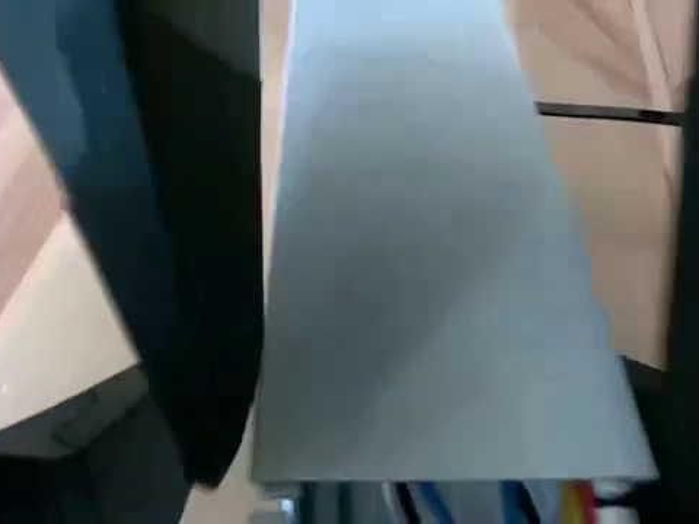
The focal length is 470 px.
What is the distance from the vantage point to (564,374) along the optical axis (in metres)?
0.09

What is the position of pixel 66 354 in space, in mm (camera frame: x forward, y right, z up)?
(135, -83, -27)

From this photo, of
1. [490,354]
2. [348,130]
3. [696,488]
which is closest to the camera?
[696,488]

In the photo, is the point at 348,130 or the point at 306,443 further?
the point at 348,130

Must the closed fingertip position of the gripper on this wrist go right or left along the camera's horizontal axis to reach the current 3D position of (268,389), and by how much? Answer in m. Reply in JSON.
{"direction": "left", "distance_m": 0.022}

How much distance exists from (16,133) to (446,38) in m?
0.16

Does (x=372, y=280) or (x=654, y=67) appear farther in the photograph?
(x=654, y=67)

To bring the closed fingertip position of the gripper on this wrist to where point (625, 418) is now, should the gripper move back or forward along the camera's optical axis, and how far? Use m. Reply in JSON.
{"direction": "back", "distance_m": 0.034}

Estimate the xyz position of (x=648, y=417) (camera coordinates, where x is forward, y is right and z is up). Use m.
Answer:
(0.073, 0.046, -0.024)

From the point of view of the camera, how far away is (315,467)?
0.08 metres

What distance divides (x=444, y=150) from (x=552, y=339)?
5.3cm

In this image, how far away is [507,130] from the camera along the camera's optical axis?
122 mm

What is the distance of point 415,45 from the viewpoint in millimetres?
138

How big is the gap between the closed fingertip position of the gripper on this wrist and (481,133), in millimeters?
60

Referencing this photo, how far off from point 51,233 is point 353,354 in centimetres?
12.0

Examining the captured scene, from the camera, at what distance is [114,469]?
0.202ft

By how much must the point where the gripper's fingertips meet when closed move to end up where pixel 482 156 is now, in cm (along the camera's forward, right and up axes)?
(0.8, 2.5, 4.6)

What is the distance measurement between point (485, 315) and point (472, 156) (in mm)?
43

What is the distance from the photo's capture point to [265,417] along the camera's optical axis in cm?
7.9

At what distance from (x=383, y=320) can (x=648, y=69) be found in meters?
0.17

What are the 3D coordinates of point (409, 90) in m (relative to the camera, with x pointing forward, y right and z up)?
(0.129, 0.016, 0.047)

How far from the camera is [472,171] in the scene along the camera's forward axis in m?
0.12

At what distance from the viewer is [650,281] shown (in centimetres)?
14.8

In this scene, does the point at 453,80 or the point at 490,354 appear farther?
the point at 453,80

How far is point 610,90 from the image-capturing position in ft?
0.60

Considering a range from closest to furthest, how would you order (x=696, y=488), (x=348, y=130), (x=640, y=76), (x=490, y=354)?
(x=696, y=488) → (x=490, y=354) → (x=348, y=130) → (x=640, y=76)

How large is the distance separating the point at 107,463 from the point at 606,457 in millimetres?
74
